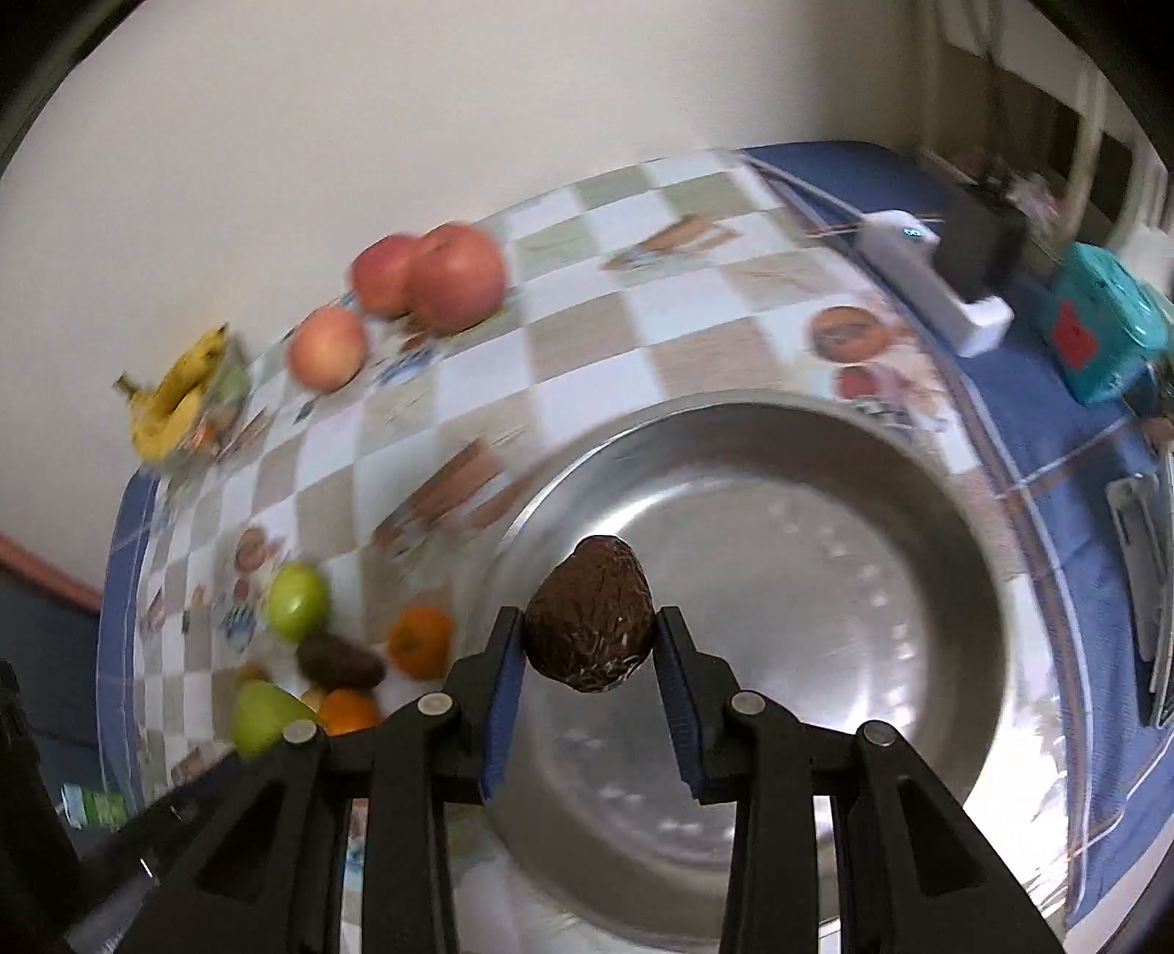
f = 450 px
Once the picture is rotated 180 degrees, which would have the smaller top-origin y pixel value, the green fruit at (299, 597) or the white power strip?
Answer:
the green fruit
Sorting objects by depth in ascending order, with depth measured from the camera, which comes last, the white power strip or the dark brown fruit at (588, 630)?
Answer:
the white power strip
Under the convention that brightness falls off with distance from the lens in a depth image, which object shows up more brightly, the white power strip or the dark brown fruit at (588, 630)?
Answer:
the dark brown fruit
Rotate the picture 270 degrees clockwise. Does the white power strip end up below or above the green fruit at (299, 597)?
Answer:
above
